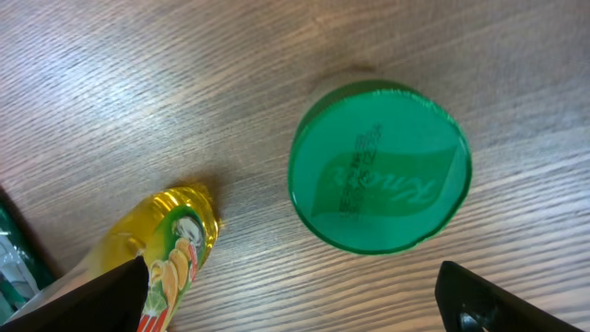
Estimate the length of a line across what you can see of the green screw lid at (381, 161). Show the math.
Actual size ~ 6.5 cm
Endpoints: (328, 242), (424, 97)
Size in the image = sqrt((424 - 328)**2 + (242 - 97)**2) = 174 px
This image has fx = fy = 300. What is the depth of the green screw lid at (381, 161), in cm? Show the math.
Depth = focal length * actual size / size in the image = 300 * 6.5 / 174 = 11.2 cm
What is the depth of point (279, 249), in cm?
22.7
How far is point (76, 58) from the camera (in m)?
0.188
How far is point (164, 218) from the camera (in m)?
0.175
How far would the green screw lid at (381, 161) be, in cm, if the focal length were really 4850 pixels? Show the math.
Depth = focal length * actual size / size in the image = 4850 * 6.5 / 174 = 181.2 cm
